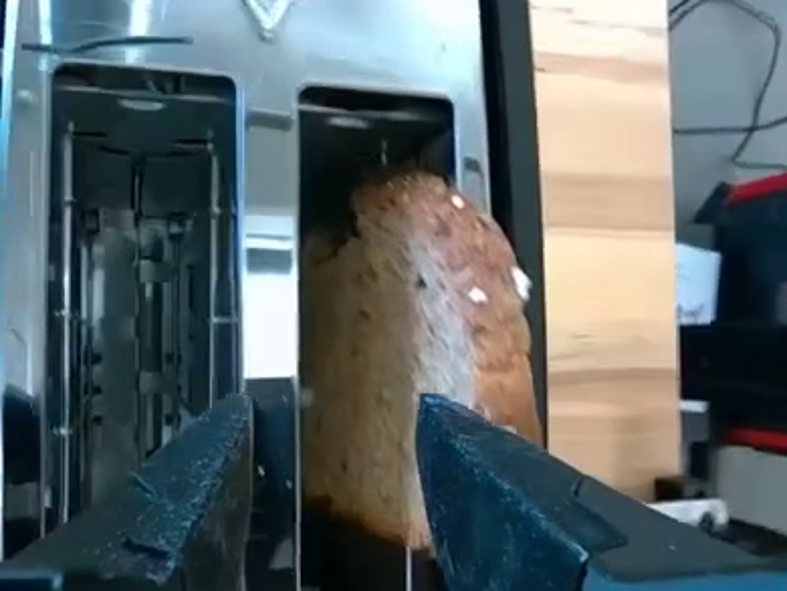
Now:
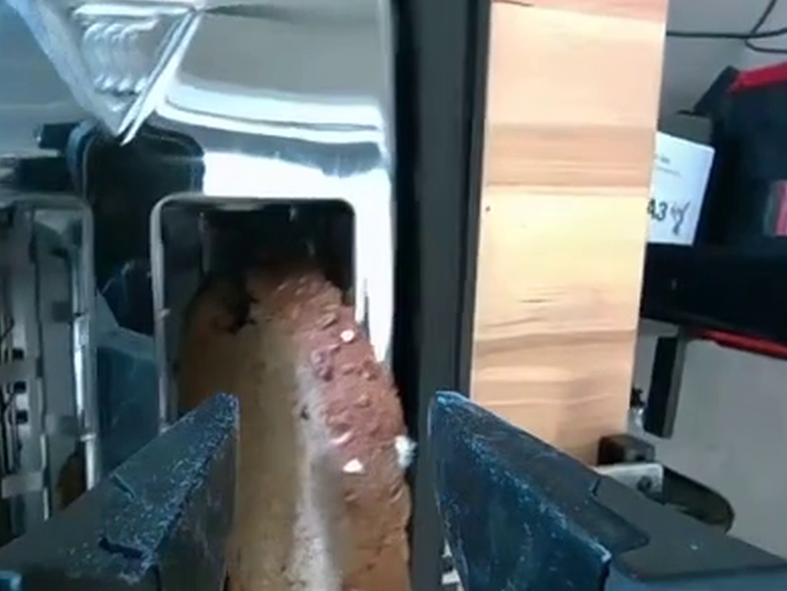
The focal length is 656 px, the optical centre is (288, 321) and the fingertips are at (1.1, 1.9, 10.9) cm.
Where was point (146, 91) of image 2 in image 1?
out of view
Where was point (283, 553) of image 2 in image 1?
[398, 431]
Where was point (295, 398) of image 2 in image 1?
[408, 274]
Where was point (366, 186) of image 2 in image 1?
[462, 88]
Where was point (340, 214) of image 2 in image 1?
[435, 134]
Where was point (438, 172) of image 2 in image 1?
[516, 97]
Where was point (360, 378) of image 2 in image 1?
[473, 228]
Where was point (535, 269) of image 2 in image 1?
[581, 303]
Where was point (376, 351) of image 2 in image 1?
[483, 216]
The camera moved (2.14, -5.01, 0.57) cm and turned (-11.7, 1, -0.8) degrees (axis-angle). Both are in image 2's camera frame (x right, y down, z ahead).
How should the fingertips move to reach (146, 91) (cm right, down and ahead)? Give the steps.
In image 1: out of view, so can't triangulate
Depth: about 10.3 cm
Right of the camera = (x - centre x) * depth / focal length = (146 - 288) * 10.3 / 656 = -2.2 cm
Down from the camera = (y - centre y) * depth / focal length = (91 - 321) * 10.3 / 656 = -3.6 cm
From the fingertips = (right, down, depth) - fingertips = (-2.2, -3.6, 10.3) - (1.1, 1.9, 10.9) = (-3.3, -5.5, -0.6) cm
Would closing now pinch that exact spot? no
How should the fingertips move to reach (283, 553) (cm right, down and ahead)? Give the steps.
In image 1: (398, 431)
Lens distortion: small
Without the rotation = (398, 431) rotated by (11.7, -1, 0.8) degrees = (384, 297)
Shift in y = 297 - 553 = -256 px
Pixels from centre = 297 - 321 = -24 px
Depth = (focal length * move down - pixels from centre * move ahead) / shift = (656 * (-5.01) - (-24) * 0.57) / (-256) = (-3286.56 - (-13.68)) / (-256) = -3272.88 / (-256) = 12.8 cm
Right of the camera = (x - centre x) * depth / focal length = (283 - 288) * 12.8 / 656 = -0.1 cm
Down from the camera = (y - centre y) * depth / focal length = (553 - 321) * 12.8 / 656 = 4.5 cm
From the fingertips = (right, down, depth) - fingertips = (-0.1, 4.5, 12.8) - (1.1, 1.9, 10.9) = (-1.2, 2.6, 1.9) cm
Would closing now pinch that exact spot? no
